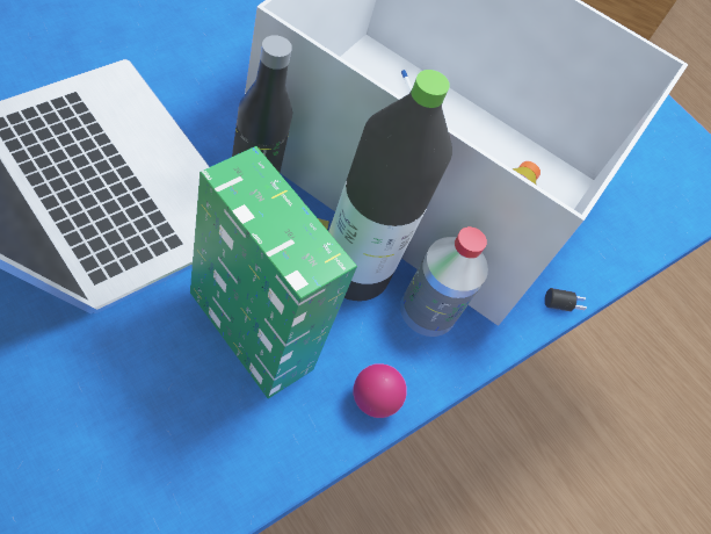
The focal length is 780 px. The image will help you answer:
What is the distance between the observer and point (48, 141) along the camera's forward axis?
919mm

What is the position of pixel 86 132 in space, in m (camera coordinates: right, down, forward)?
(-0.330, -0.164, 0.938)

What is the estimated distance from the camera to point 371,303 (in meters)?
0.915

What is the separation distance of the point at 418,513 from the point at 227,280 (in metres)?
1.060

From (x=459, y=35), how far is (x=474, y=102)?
0.340ft

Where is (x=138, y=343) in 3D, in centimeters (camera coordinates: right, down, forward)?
(-23.3, 8.2, 82.4)

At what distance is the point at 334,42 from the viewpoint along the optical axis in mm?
1064

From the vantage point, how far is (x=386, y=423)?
839 millimetres

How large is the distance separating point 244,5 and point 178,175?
0.344m

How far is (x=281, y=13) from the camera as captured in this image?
866 mm

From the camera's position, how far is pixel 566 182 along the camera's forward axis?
1.083m

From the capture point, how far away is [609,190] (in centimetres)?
109.7

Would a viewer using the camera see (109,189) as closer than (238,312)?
No

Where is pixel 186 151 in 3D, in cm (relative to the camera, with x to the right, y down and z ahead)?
(-21.1, -14.3, 95.8)

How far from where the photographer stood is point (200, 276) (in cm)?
81.6

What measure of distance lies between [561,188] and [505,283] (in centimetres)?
25.8

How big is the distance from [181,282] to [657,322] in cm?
154.6

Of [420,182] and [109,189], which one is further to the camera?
[109,189]

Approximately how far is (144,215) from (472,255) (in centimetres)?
38.1

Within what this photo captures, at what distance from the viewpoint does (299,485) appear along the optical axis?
782 millimetres
